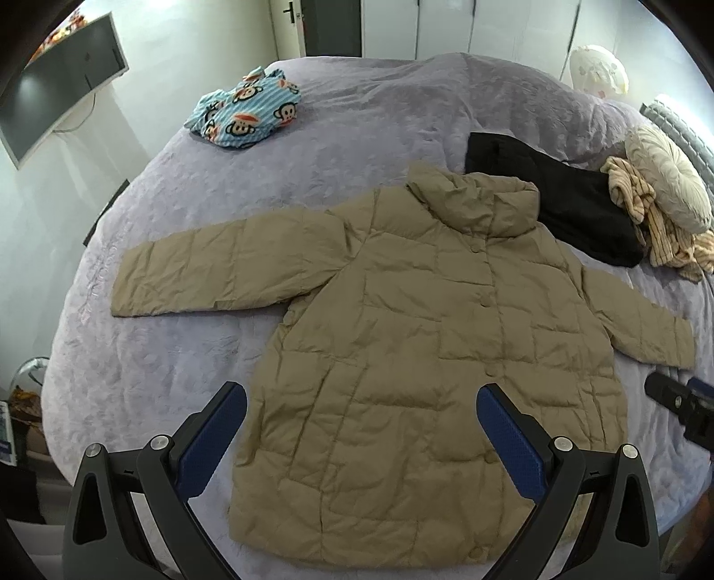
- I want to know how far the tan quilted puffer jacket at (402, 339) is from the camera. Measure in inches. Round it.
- 13 in.
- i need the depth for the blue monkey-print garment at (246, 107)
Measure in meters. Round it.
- I'd say 0.50 m.
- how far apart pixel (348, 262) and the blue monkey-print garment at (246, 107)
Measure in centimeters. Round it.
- Straight line: 51 cm.
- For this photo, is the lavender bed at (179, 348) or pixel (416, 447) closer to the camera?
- Pixel (416, 447), by the look of it.
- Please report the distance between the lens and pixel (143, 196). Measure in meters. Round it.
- Roughly 0.48 m from the viewpoint.
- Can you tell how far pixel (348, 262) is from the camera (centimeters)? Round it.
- About 37 cm.
